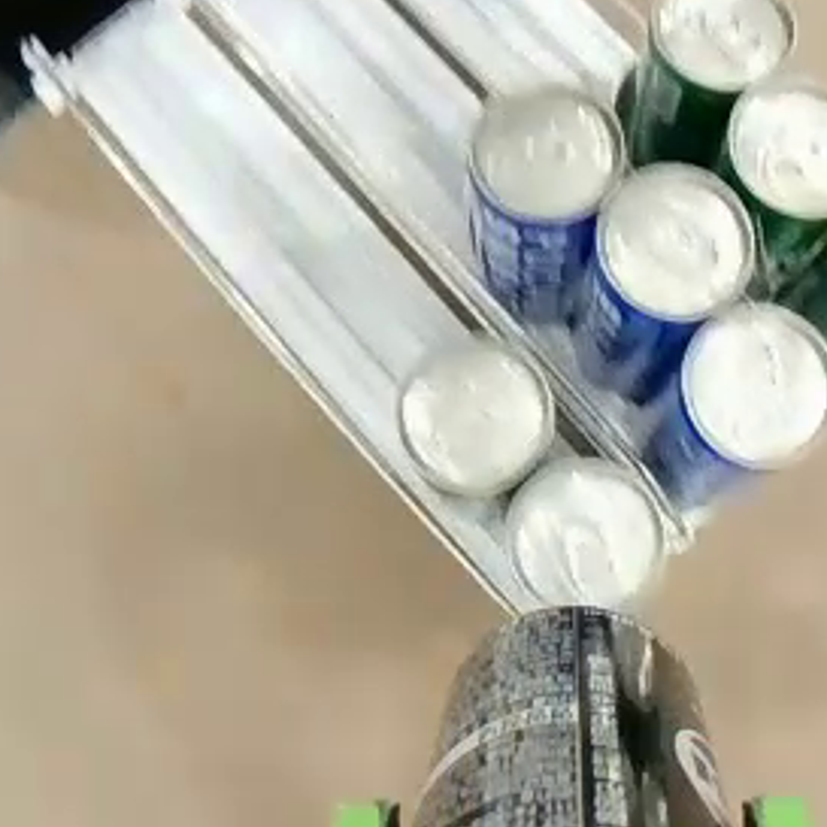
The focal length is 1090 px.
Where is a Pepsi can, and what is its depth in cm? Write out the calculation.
Position in the image: (677, 234)
Edge pixels: (597, 230), (700, 319)
Size in pixels = √((700 − 597)² + (319 − 230)²) = 136 px
Physical size ≈ 4.3 cm
Depth = focal length × physical size ÷ size in pixels = 1090 × 4.3 ÷ 136 = 34.5 cm
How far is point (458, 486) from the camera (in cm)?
34.9
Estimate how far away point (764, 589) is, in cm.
47.9
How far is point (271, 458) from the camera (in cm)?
47.0
